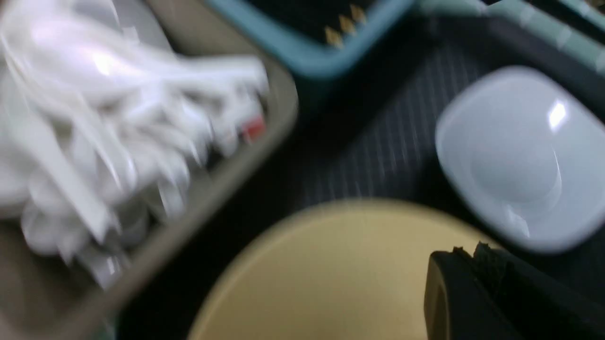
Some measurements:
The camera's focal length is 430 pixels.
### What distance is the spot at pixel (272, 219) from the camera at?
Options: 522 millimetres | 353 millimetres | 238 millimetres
353 millimetres

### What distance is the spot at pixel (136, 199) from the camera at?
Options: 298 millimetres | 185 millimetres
298 millimetres

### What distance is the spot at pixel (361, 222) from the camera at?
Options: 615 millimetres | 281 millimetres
281 millimetres

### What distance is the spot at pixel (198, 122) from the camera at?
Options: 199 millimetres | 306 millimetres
306 millimetres

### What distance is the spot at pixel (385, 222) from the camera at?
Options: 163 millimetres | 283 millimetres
283 millimetres

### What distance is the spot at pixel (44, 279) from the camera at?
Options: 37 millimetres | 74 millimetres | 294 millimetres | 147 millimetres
294 millimetres

